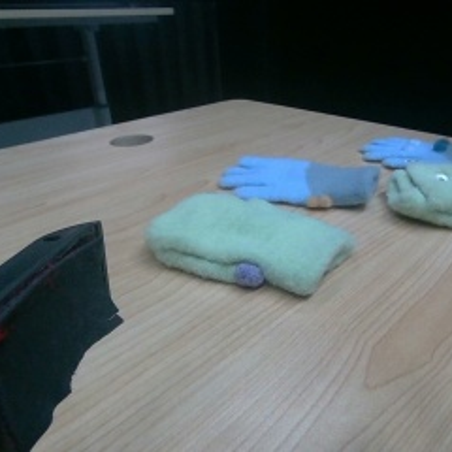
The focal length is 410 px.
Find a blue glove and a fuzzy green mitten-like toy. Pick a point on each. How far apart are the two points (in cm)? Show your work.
Blue glove: at (277, 179), depth ≈ 33.0 cm
Fuzzy green mitten-like toy: at (449, 194), depth ≈ 26.7 cm
Gap in the image plane ≈ 11.2 cm
Depth gap = 33.0 - 26.7 = 6.3 cm
Straight-line distance = sqrt(gap in the image plane^2 + depth gap^2) = sqrt(11.2^2 + 6.3^2) = 12.9 cm
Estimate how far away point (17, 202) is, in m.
0.323
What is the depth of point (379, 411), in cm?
15.1
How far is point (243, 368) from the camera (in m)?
0.170
